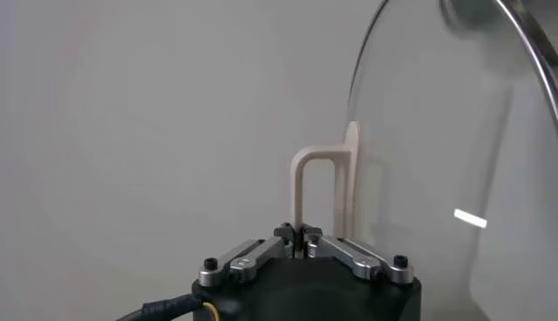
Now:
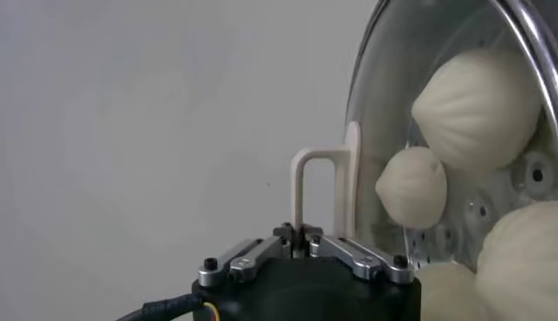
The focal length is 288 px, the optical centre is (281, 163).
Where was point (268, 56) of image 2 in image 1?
out of view
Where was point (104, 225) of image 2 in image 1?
[159, 69]
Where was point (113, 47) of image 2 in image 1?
out of view
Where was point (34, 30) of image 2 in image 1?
out of view
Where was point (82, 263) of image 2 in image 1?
[135, 110]
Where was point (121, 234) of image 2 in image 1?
[175, 80]
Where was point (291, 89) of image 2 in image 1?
out of view
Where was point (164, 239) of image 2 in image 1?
[217, 88]
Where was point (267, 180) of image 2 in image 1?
[329, 27]
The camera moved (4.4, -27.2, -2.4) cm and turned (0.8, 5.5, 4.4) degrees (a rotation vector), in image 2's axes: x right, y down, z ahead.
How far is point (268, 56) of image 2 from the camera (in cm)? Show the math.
Same point in image 1: out of view, so can't triangulate
Depth: about 49.6 cm
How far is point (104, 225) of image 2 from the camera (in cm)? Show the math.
Same point in image 1: (159, 69)
Lens distortion: small
Without the rotation = (159, 69) rotated by (-0.8, -5.5, -4.4) degrees = (118, 80)
Disparity in y = 80 - 225 = -145 px
Pixels from centre = 80 - 163 = -83 px
Depth = (focal length * move down - pixels from centre * move ahead) / disparity = (288 * (-27.2) - (-83) * (-2.4)) / (-145) = (-7833.6 - 199.2) / (-145) = -8032.8 / (-145) = 55.4 cm
